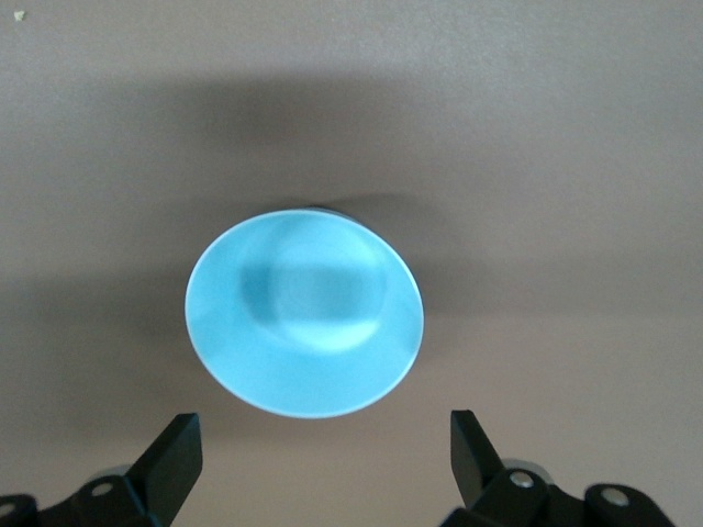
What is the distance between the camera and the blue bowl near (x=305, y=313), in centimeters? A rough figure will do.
26 cm

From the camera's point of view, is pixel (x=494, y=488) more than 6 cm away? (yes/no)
yes

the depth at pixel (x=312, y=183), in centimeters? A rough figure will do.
23 cm

